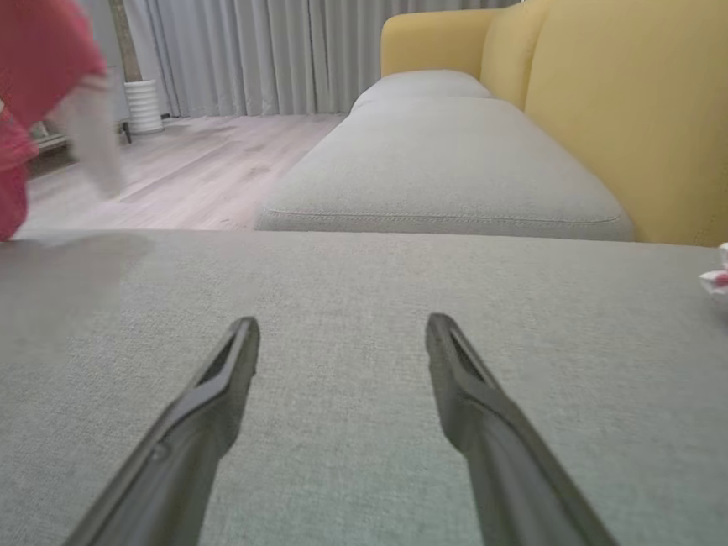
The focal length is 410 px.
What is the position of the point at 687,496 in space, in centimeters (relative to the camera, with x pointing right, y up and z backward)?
(13.8, -9.6, -17.6)

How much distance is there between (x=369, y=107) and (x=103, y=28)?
8.640 feet

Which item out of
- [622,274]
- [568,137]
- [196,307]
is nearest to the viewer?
[196,307]

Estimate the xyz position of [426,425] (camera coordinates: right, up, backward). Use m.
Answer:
(0.031, -0.076, -0.204)

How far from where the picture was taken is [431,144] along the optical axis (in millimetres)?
815

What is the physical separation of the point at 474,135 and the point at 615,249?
1.824 ft

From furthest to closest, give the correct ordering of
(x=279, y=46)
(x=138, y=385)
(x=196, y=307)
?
(x=279, y=46), (x=196, y=307), (x=138, y=385)

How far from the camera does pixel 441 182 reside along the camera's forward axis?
0.636 meters

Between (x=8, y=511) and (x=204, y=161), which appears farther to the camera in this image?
(x=204, y=161)

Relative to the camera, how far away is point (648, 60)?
0.645 m

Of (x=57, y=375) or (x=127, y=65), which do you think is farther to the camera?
(x=127, y=65)

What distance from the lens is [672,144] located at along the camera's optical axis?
0.566 meters

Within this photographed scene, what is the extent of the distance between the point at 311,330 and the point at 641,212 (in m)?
0.570

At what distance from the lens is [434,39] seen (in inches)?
97.56

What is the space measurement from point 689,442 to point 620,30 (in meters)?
0.810

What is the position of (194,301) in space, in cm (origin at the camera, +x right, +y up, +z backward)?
(-12.8, -2.1, -30.3)

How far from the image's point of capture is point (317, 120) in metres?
3.198

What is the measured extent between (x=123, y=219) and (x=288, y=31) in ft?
8.125

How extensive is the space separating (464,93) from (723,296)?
1.481 metres

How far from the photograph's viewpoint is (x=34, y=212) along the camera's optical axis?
161.2 cm

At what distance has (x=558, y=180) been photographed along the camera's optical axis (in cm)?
66.2

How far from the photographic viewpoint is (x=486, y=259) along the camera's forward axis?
0.365 m

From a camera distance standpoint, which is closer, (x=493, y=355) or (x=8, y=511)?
(x=8, y=511)
